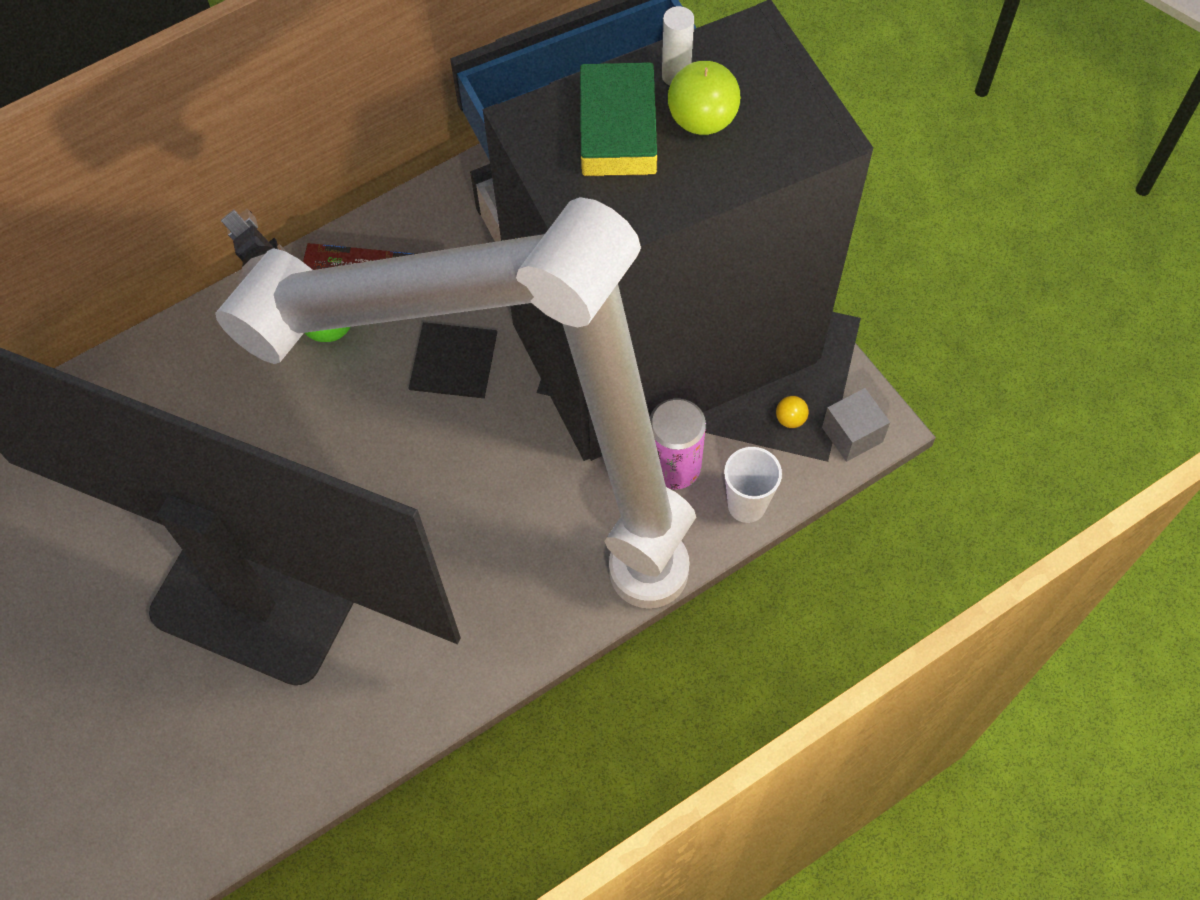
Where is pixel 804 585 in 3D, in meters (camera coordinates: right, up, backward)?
(0.354, -0.234, -2.468)

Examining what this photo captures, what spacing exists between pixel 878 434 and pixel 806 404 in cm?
9.6

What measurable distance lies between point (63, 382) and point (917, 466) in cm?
166.7

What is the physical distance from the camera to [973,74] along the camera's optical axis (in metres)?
2.943

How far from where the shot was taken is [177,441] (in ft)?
4.209

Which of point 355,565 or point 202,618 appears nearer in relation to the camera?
point 355,565

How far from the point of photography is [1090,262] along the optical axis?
2.741m

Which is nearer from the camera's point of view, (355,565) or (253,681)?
(355,565)

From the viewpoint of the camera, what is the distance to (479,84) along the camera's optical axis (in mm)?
1680

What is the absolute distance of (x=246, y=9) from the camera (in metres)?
1.631

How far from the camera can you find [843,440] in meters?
1.733

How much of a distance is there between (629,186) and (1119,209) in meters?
1.705

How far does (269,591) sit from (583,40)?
0.752 metres

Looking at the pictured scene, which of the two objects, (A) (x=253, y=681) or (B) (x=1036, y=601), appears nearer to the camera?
(B) (x=1036, y=601)

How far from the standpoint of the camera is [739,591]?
8.088 feet

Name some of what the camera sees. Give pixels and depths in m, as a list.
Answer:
- cylinder (676, 41): 1.410 m
- tile (453, 360): 1.825 m

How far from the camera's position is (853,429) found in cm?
171.7

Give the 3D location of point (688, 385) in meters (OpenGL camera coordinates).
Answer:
(0.106, 0.077, -1.705)
